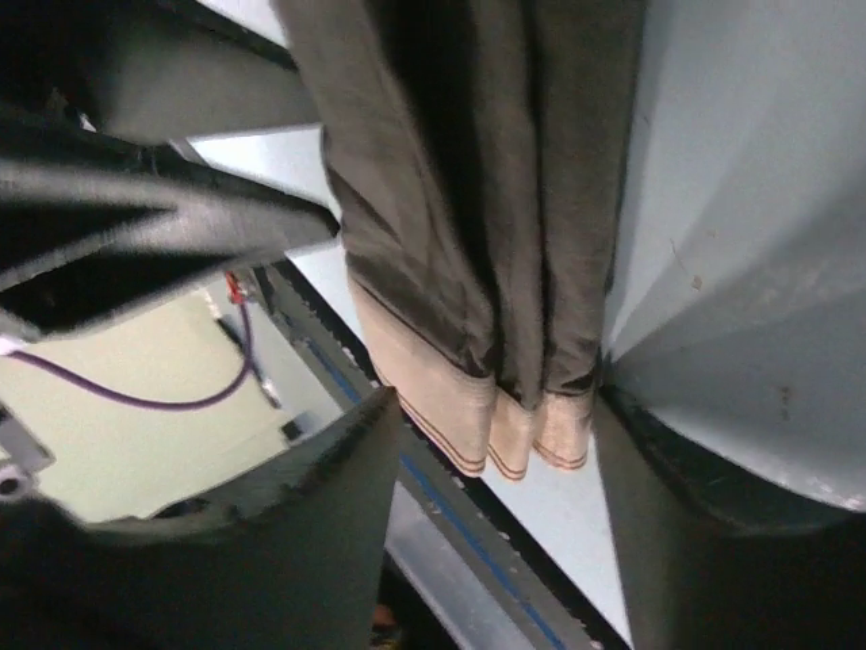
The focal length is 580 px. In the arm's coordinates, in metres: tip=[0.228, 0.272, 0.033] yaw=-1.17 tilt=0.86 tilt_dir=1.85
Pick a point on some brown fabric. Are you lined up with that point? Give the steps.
Brown fabric: at (470, 91)
Spot straight below the gripper: (507, 388)
Gap right in the image ≈ -0.010 m
Gap up in the image ≈ 0.075 m
Image right, in the arm's axes = (cos(yaw), sin(yaw)) = (cos(-1.17), sin(-1.17)) = (0.390, -0.921)
Image up, in the arm's axes = (-sin(yaw), cos(yaw)) = (0.921, 0.390)
Move = gap right * image right + gap up * image up = -0.010 * (0.390, -0.921) + 0.075 * (0.921, 0.390) = (0.065, 0.038) m
Target = tip + move = (0.228, 0.272) + (0.065, 0.038) = (0.293, 0.310) m
Length of the move = sqrt(0.065^2 + 0.038^2) = 0.075 m
Lined up (within 0.02 m)? 0.075 >= 0.02, so no
